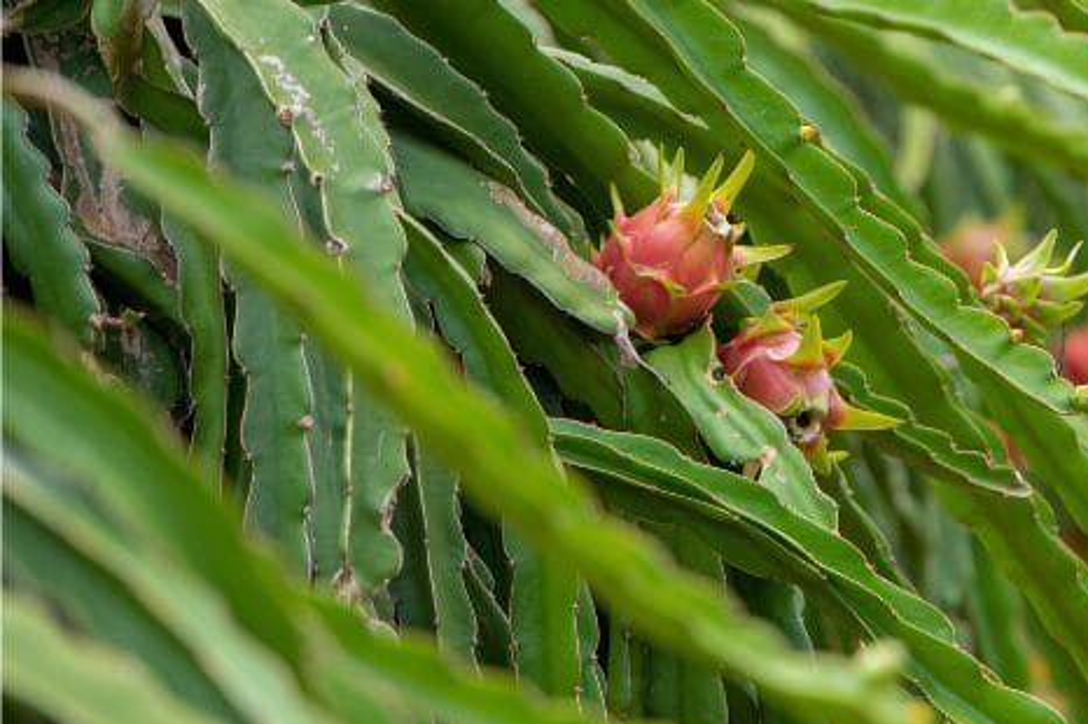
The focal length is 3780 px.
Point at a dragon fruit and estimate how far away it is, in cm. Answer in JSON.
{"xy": [680, 251], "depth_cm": 200.6}
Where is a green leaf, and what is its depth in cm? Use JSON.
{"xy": [493, 440], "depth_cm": 150.3}
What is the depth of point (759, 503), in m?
1.970
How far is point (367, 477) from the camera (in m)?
1.852
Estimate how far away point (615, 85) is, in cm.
213.3
